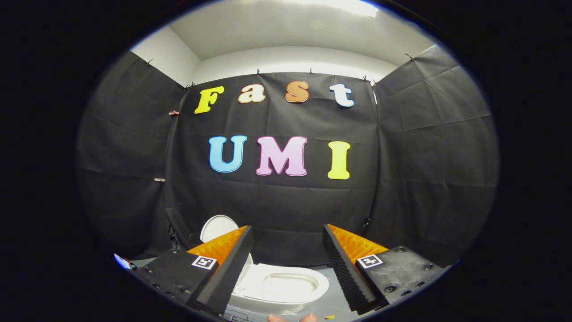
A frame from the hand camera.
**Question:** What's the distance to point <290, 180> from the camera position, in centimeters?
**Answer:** 102.0 centimeters

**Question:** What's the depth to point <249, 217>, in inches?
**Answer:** 40.2 inches

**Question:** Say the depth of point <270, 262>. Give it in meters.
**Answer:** 0.998 meters

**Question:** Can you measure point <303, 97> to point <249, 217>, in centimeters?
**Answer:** 118.8 centimeters

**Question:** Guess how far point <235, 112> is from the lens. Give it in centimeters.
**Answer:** 106.5 centimeters

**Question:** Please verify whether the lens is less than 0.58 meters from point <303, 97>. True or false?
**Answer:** false

